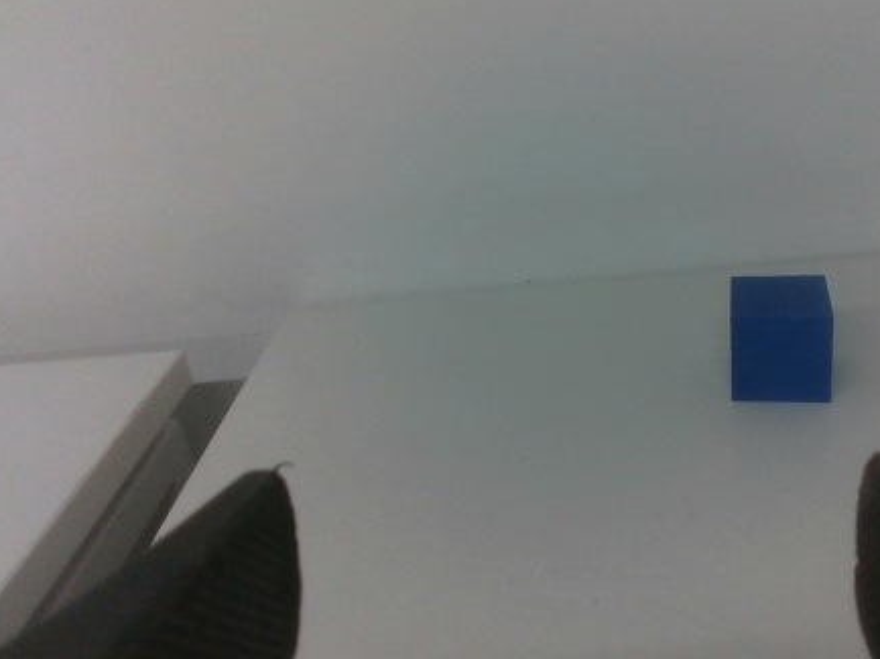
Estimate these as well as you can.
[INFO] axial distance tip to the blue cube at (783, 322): 32.5cm
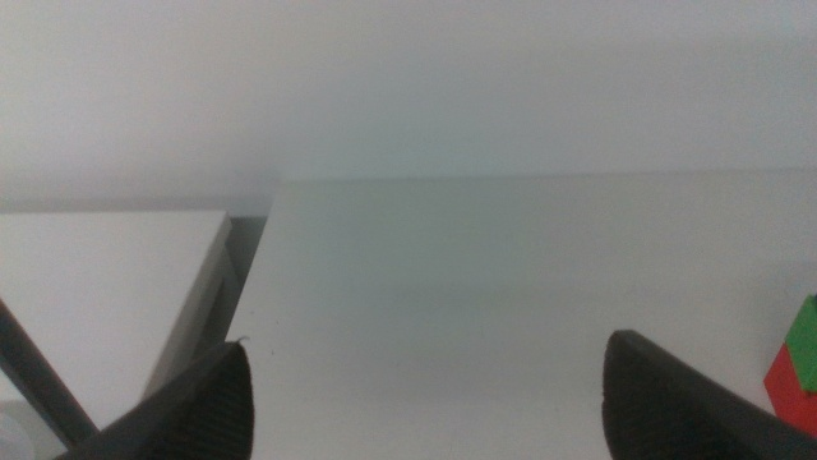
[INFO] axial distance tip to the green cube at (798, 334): 26.2cm
